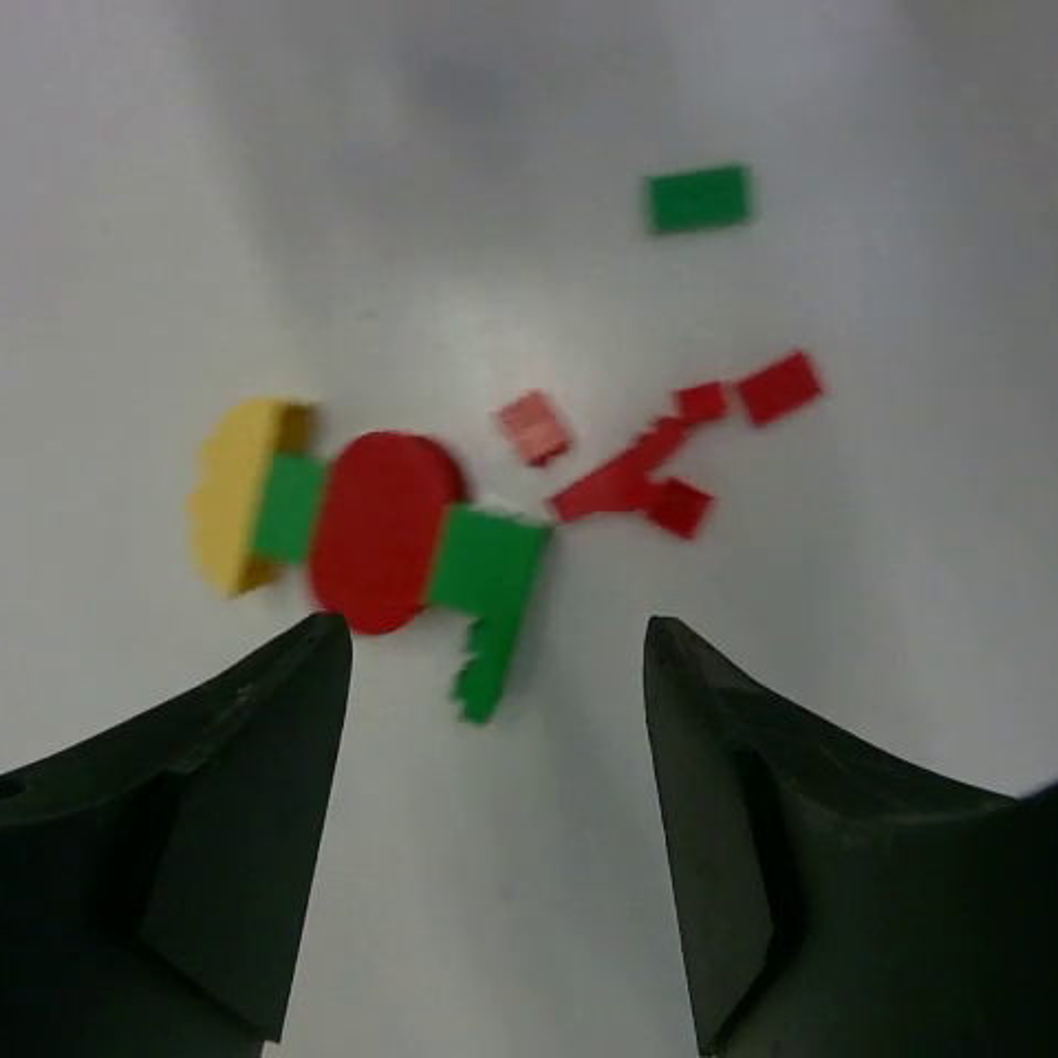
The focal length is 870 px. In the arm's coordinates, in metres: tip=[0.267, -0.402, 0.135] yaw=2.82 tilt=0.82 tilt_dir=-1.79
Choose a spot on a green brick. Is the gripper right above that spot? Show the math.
Green brick: pixel (699, 199)
Going straight down, the gripper lands at: (556, 560)
Error right in the picture ≈ 0.046 m
Error up in the picture ≈ 0.113 m
Picture right, in the arm's axes = (cos(yaw), sin(yaw)) = (cos(2.82), sin(2.82)) = (-0.949, 0.316)
Picture up, in the arm's axes = (-sin(yaw), cos(yaw)) = (-0.316, -0.949)
Move = error right × picture right + error up × picture up = 0.046 × (-0.949, 0.316) + 0.113 × (-0.316, -0.949) = (-0.079, -0.093) m
Goal = tip + move = (0.267, -0.402) + (-0.079, -0.093) = (0.188, -0.495) m
Length of the move = √((-0.079)² + (-0.093)²) = 0.122 m
Lined up (within 0.02 m)? 0.122 ≥ 0.02, so no
